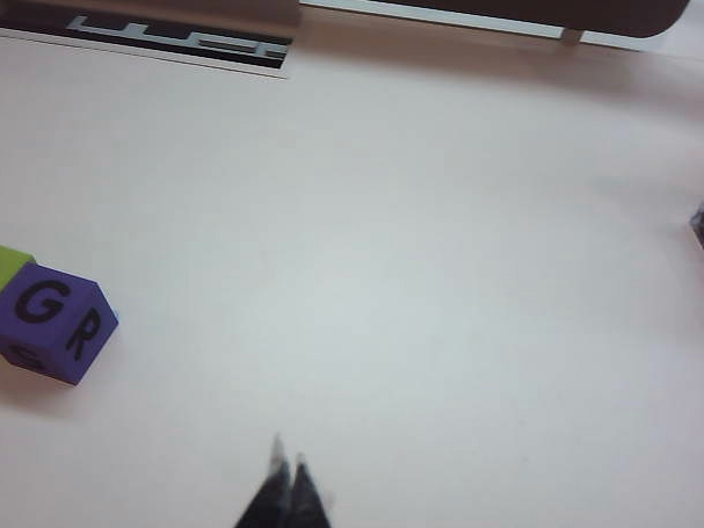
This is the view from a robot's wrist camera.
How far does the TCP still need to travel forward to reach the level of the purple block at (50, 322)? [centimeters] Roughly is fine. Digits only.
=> 18
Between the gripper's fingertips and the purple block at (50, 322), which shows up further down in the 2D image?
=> the gripper's fingertips
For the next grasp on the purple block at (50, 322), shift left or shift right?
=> left
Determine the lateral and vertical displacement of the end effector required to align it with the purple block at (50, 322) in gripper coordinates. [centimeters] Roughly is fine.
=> left: 17 / down: 11
